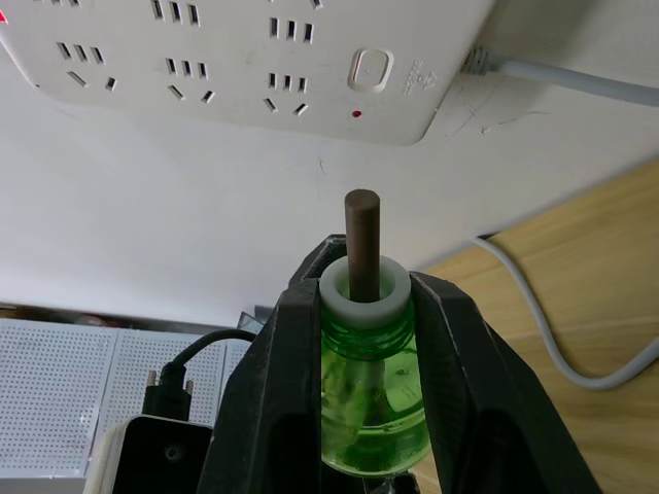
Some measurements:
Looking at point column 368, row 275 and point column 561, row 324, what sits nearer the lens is point column 368, row 275.
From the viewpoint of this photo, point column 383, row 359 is 9.2 centimeters away.
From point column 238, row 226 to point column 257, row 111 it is 28.7 centimeters.
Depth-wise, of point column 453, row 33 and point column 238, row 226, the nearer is point column 453, row 33.
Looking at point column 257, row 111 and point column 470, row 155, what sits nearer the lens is point column 257, row 111.
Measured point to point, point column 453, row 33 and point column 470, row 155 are 16.7 centimeters apart.
